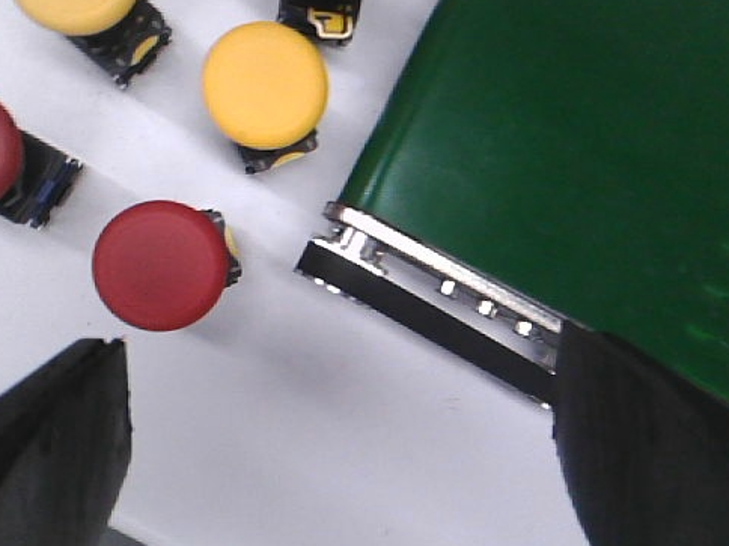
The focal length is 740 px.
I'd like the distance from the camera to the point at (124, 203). Approximately 28.3 cm
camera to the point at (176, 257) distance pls Approximately 21.5 cm
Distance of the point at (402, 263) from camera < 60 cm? Yes
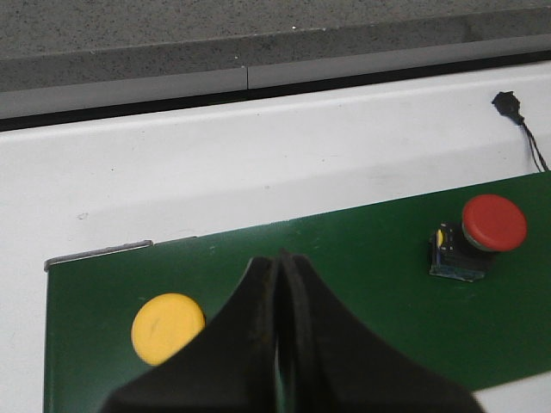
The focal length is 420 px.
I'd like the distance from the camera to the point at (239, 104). Approximately 47.9 cm
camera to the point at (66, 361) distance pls Approximately 28.2 cm
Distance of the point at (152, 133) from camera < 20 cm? No
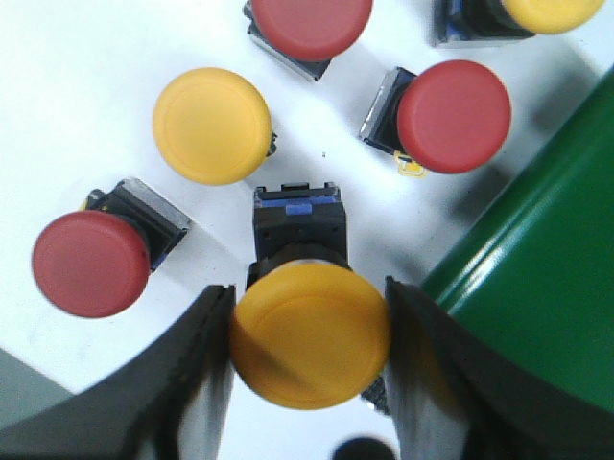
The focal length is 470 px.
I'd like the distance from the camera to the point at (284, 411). Approximately 26.0 cm
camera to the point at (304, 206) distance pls Approximately 15.7 cm
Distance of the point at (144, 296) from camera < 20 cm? No
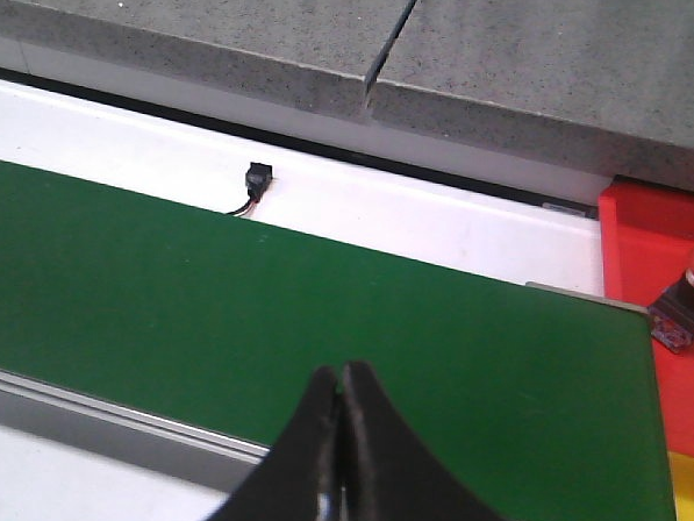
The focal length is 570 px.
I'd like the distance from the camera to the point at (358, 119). Approximately 51.0 cm
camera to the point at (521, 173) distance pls Approximately 51.8 cm
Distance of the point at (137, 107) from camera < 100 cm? Yes
